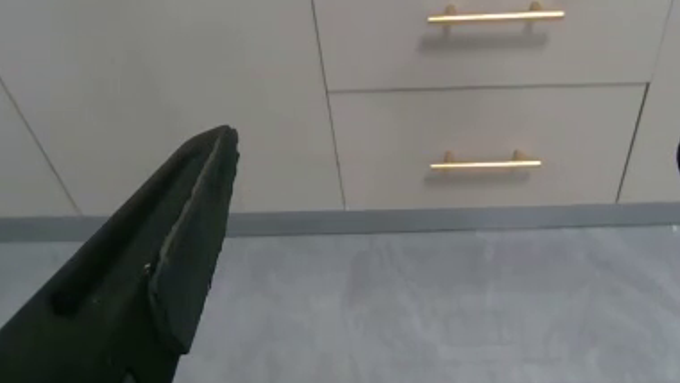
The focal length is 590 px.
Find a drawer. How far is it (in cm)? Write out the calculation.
Pixel: (568, 124)
Endpoints: (338, 152), (628, 143)
Span in the image = √((628 - 338)² + (152 - 143)²) = 290 px
Real span ≈ 39.1 cm
Depth = focal length · real span / span in the image = 590 · 39.1 / 290 = 79.5 cm
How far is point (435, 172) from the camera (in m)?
0.832
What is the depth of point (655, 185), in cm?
84.5
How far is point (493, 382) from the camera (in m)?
0.790
